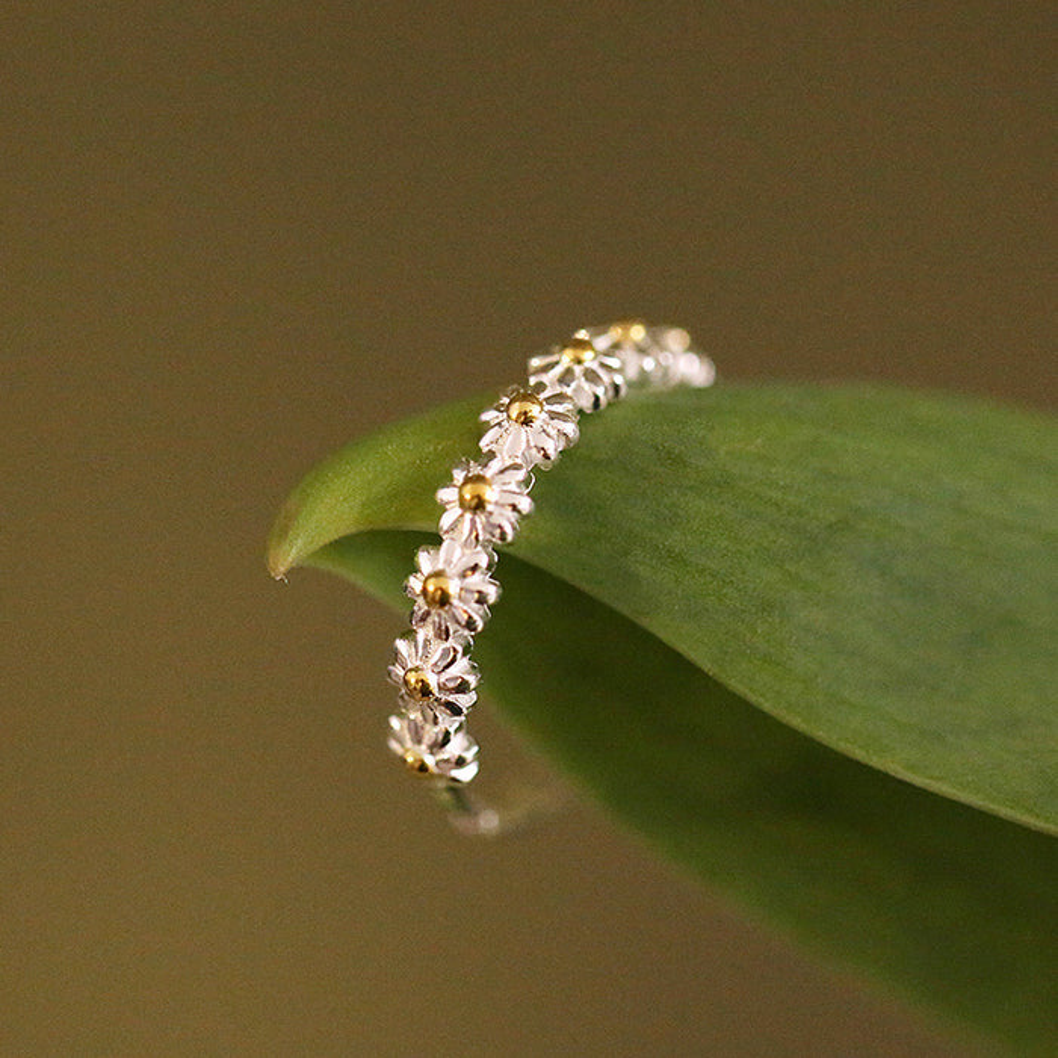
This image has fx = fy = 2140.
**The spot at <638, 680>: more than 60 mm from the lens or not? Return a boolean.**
True

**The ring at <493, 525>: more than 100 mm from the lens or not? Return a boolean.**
False

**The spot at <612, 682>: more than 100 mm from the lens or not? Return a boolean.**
False

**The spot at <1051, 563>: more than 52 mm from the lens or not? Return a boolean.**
True

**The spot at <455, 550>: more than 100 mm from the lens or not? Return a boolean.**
False

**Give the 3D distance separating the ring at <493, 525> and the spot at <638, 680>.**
Roughly 1.3 cm.

